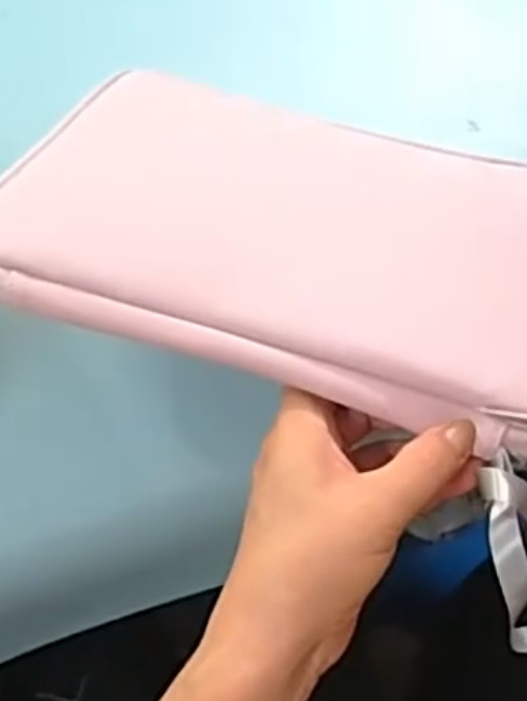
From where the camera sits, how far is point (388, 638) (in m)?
0.629

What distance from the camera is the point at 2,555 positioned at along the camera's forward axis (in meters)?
0.429

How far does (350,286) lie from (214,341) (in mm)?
63

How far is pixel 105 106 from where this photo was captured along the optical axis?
0.482 metres

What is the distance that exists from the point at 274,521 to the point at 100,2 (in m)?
0.428

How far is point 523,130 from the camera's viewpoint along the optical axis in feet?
1.755

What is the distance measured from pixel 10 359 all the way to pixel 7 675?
26.7cm

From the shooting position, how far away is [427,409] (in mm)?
359

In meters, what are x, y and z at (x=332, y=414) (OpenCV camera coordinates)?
(0.029, 0.026, 0.373)

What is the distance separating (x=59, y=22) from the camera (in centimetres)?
60.0

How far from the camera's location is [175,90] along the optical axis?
49.4 centimetres

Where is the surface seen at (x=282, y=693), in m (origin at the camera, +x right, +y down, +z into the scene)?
(0.007, 0.120, 0.321)

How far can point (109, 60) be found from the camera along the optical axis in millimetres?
599

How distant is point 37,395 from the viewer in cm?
45.1

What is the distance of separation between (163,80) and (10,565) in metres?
0.274

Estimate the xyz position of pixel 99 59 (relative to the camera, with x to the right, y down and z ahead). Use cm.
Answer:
(-11.1, -19.9, 59.9)
